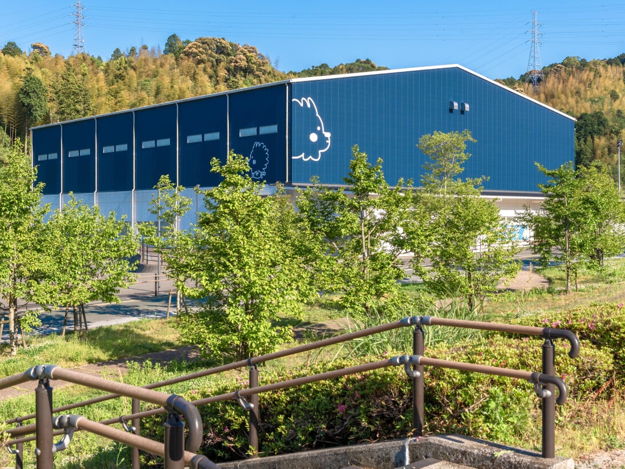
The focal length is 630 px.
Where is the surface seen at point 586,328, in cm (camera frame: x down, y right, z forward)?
(94, 275, 634)

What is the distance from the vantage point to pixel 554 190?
24.7 m

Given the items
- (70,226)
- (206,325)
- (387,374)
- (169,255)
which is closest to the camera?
(387,374)

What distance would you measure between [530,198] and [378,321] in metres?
46.1

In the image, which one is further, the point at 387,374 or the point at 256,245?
the point at 256,245

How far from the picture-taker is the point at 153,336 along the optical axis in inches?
779

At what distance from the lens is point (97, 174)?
160ft

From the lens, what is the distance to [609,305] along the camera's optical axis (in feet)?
25.1

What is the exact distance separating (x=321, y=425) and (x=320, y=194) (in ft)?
42.5

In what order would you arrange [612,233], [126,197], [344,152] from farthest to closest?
1. [126,197]
2. [344,152]
3. [612,233]

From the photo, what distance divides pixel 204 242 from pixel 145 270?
2753 centimetres

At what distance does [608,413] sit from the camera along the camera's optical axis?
4879 mm

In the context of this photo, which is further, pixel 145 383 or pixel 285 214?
pixel 285 214

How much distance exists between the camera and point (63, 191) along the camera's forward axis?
51454mm

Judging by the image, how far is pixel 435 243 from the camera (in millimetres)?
19774

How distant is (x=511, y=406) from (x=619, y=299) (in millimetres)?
10269

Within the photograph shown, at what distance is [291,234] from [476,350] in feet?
43.3

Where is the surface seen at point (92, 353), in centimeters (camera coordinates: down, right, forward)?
(326, -603, 1722)

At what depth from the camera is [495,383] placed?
453cm

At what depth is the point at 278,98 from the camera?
37200 mm

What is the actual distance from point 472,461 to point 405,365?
74 centimetres

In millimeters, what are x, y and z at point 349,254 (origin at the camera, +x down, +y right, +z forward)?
(540, 1025, 17308)

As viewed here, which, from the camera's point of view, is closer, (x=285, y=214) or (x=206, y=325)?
(x=206, y=325)
